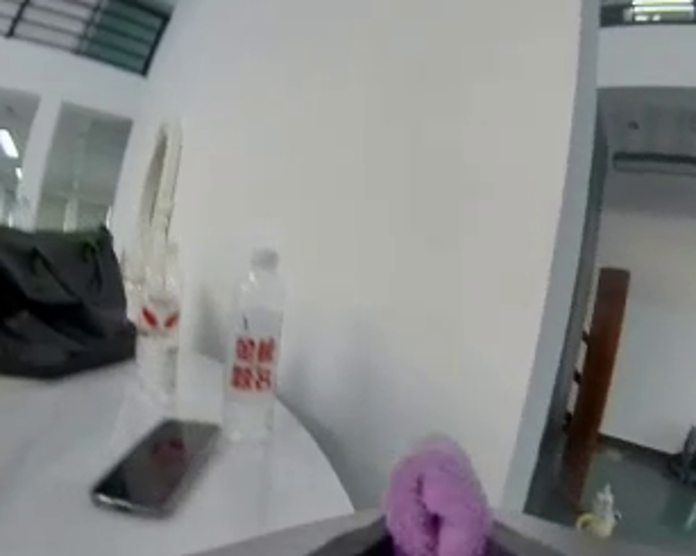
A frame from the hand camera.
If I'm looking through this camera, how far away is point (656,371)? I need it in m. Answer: The depth is 1.808 m.
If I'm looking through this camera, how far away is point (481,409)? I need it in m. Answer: The depth is 0.326 m.
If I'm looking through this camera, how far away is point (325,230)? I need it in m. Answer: The depth is 0.575 m.
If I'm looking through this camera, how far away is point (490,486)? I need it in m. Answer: The depth is 0.298 m.
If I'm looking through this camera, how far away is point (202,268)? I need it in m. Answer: The depth is 0.966 m.
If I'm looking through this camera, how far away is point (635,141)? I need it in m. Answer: The depth is 1.889 m.
